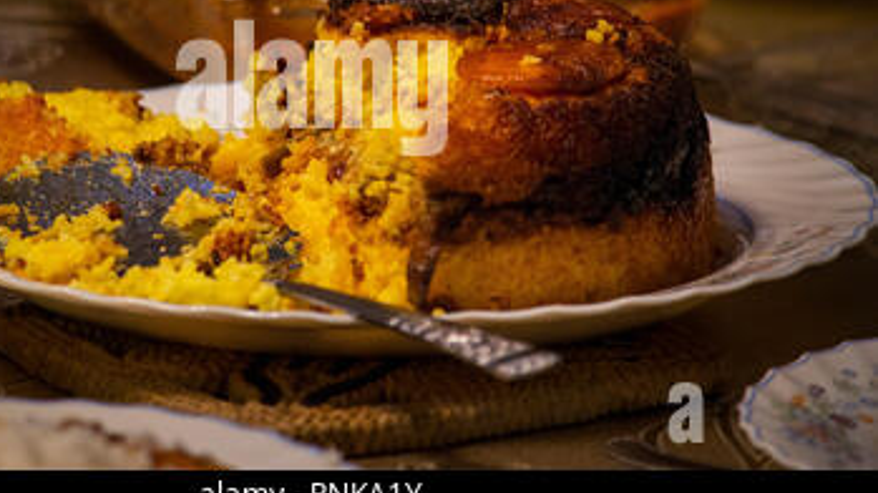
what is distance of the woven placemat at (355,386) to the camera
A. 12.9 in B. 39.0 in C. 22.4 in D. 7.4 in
C
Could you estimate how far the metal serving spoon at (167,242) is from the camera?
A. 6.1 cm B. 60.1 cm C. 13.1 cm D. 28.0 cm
B
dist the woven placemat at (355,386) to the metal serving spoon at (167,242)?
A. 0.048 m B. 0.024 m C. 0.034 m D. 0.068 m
D
